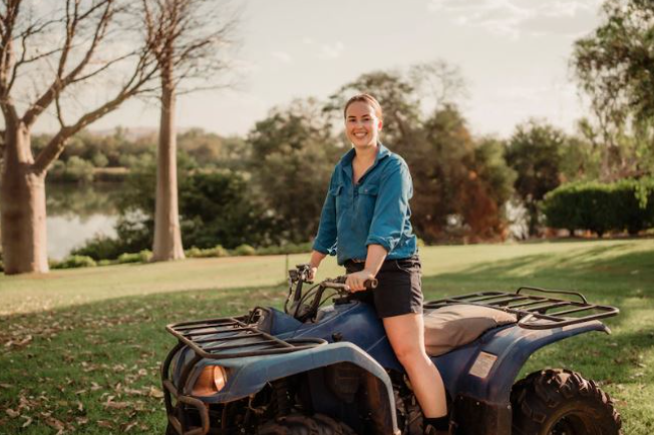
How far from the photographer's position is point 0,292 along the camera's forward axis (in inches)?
562

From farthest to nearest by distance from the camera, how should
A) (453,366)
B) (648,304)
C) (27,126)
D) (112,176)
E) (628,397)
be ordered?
(112,176), (27,126), (648,304), (628,397), (453,366)

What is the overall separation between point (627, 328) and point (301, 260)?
526 inches

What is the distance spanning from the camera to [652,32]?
14827 millimetres

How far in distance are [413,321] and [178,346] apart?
52.2 inches

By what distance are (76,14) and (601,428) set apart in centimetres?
1769

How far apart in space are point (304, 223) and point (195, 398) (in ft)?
116

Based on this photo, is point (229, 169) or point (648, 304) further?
point (229, 169)

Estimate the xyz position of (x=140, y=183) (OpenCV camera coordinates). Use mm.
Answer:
(-11673, -2109, 40213)

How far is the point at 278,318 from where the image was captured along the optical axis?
138 inches

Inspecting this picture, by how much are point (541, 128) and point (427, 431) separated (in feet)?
147

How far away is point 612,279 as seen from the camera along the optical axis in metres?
14.4

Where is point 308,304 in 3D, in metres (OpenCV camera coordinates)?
(-0.11, 0.51, 3.77)

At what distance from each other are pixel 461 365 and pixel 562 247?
19.6 metres

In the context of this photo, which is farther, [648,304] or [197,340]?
[648,304]

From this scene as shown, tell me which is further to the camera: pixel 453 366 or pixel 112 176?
pixel 112 176

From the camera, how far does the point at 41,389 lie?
6.20 metres

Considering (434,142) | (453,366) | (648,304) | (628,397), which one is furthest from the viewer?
(434,142)

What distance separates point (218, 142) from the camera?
7491 cm

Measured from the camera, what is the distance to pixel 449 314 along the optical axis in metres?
3.96

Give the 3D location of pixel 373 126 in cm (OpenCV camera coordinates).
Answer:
(26, -51, 361)

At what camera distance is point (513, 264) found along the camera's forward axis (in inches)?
693

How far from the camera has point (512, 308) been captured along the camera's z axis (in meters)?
4.39
